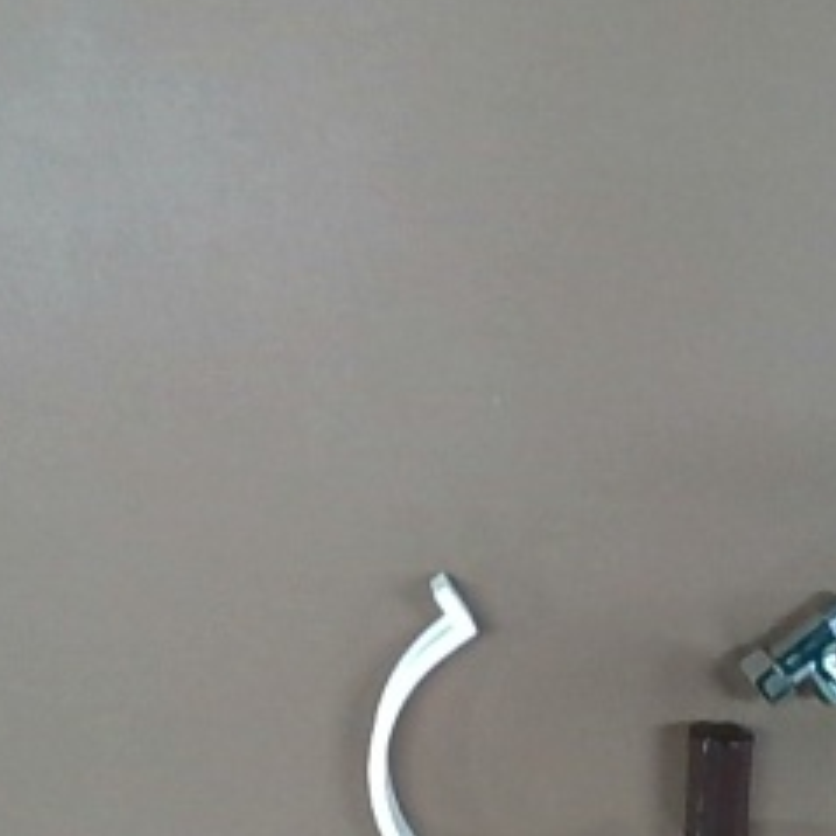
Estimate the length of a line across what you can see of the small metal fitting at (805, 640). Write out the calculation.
Real span ≈ 3.9 cm
Opposite edges: (803, 689), (808, 605)
Span in the image = sqrt((808 - 803)^2 + (689 - 605)^2) = 84 px
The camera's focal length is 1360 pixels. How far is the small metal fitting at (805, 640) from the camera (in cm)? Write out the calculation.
Distance from the camera = focal length * real span / span in the image = 1360 * 3.9 / 84 = 63.1 cm
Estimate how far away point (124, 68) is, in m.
0.603
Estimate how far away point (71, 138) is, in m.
0.608
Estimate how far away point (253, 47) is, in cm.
59.9
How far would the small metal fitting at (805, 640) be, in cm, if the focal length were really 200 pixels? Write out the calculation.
Distance from the camera = focal length * real span / span in the image = 200 * 3.9 / 84 = 9.3 cm
